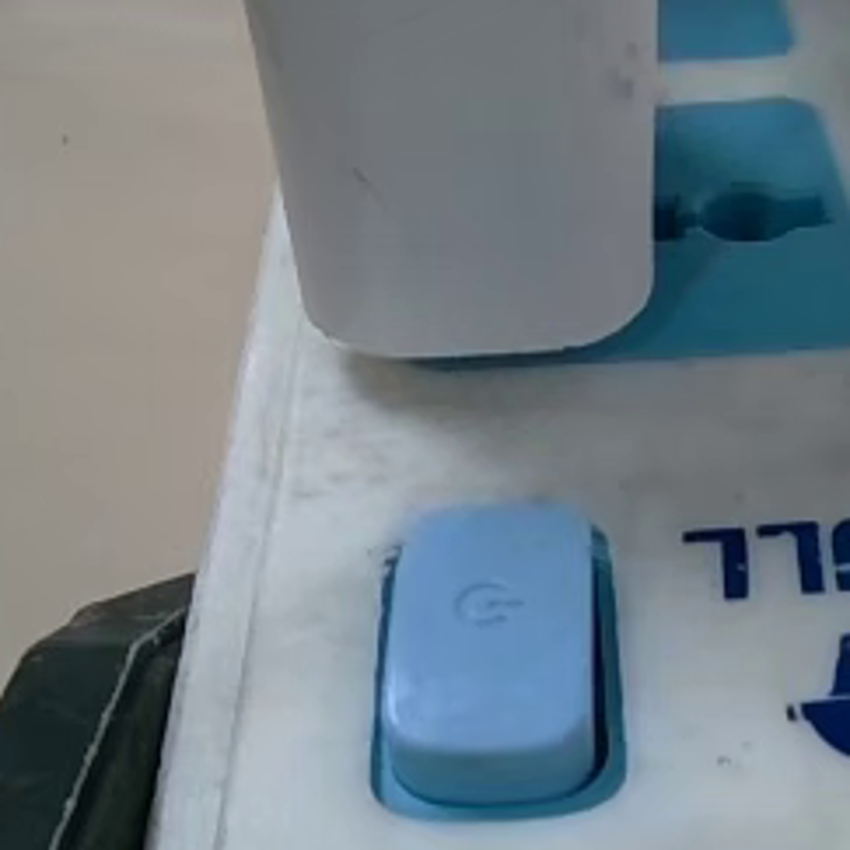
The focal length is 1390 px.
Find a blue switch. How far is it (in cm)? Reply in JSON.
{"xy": [480, 652], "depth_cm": 6.8}
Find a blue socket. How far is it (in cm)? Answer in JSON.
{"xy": [771, 229], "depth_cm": 10.2}
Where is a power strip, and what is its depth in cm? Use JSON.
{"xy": [638, 459], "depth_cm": 8.1}
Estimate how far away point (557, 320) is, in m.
0.083
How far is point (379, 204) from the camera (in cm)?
8.0
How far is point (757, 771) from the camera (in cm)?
6.7
